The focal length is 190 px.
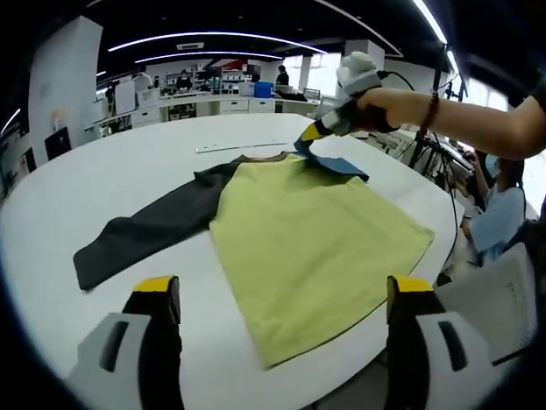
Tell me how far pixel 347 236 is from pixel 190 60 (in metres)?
6.88

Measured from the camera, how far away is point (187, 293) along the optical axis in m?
0.17

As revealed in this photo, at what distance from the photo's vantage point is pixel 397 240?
259 millimetres

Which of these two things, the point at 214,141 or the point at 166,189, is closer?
the point at 166,189

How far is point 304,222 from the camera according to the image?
0.28 m

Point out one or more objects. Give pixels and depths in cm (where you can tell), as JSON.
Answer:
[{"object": "dark grey sleeve", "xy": [145, 231], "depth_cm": 22.6}, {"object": "garment", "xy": [316, 240], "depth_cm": 25.3}, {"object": "white table", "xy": [97, 179]}]

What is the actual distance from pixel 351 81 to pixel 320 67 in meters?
6.08

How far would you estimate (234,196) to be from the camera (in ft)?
1.05

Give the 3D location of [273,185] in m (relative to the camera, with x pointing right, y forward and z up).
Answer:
(0.002, 0.360, 0.038)

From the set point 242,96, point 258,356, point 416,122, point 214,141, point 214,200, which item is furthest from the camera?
point 242,96

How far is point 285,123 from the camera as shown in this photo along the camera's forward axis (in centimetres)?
87.7

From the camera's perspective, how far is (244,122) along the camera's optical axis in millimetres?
827

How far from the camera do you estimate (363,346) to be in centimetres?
13.2

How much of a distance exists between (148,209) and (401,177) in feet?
2.23

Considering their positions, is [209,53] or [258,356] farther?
[209,53]

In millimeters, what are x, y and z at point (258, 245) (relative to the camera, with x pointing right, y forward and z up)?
(-18, 238, -53)

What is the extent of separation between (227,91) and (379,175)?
5.41 m

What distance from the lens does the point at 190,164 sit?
0.42m
